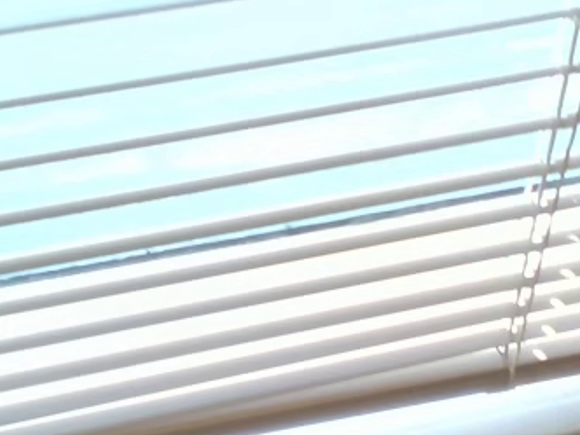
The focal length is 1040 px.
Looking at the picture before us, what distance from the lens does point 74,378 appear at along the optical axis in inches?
14.19

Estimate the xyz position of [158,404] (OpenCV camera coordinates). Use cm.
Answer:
(-4.7, 6.7, 37.8)

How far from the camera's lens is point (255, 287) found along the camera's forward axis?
1.149ft

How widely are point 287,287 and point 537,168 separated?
0.091 metres

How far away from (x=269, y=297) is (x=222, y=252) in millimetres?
23

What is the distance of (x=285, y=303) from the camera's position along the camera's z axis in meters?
0.359

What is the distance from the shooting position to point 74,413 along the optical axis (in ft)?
1.222

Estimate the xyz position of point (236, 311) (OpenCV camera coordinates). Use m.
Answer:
(-0.018, 0.032, 0.358)

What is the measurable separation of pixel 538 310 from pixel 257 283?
0.108m

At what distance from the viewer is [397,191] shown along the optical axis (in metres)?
0.332

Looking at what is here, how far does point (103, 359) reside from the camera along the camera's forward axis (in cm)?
35.8

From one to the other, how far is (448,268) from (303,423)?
0.307 feet

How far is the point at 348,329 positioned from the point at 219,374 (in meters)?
0.049

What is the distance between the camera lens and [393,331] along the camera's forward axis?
37.0 centimetres

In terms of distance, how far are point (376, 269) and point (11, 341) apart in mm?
120

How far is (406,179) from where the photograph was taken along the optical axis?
0.333 m

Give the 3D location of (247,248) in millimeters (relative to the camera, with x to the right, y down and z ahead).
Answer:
(-14, 10, 338)

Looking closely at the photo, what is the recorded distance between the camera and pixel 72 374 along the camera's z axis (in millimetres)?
359
